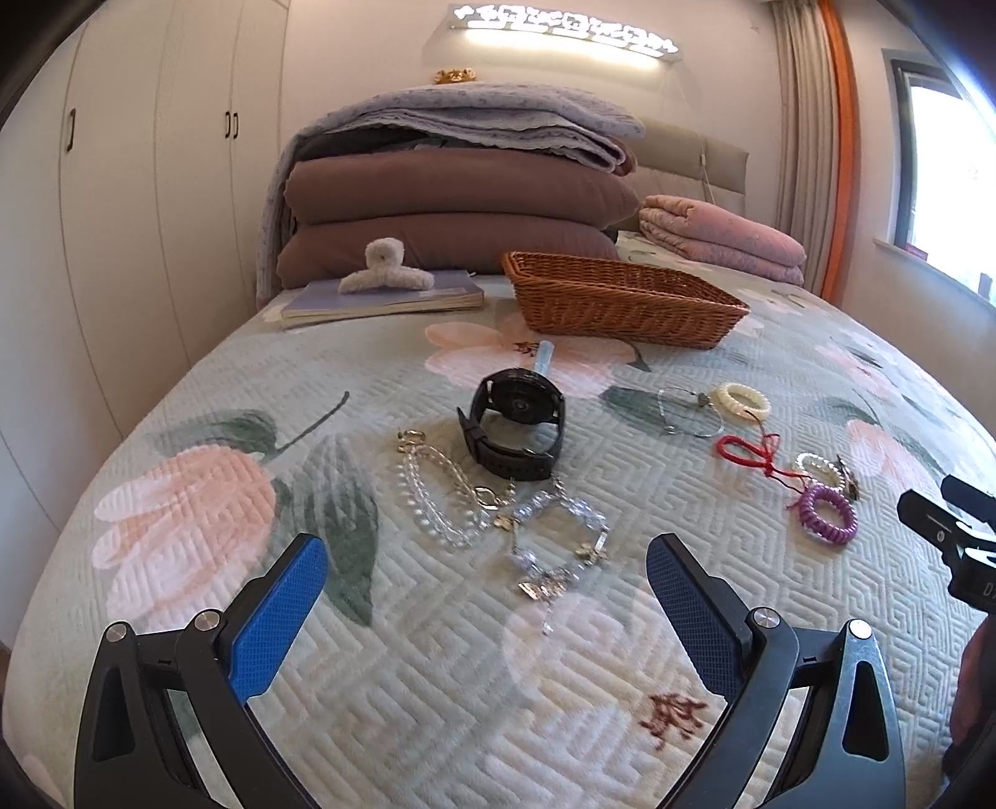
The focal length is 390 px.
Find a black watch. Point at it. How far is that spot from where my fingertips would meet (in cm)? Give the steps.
Where the fingertips would meet: pixel (490, 525), depth ~ 13.1 cm
Black watch: pixel (520, 394), depth ~ 24.2 cm
Forward = object depth - fingertip depth = 24.2 - 13.1 = 11.1 cm
Right of the fingertips ~ 1.9 cm
Down from the fingertips ~ -5.4 cm
Straight-line distance = sqrt(forward**2 + right**2 + down**2) = sqrt(11.1**2 + 1.9**2 + (-5.4)**2) = 12.5 cm
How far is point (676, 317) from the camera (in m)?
0.369
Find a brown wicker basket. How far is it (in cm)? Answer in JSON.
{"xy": [565, 293], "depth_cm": 34.7}
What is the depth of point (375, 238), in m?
0.559
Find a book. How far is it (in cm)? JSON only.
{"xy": [319, 304], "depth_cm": 44.8}
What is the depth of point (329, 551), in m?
0.170
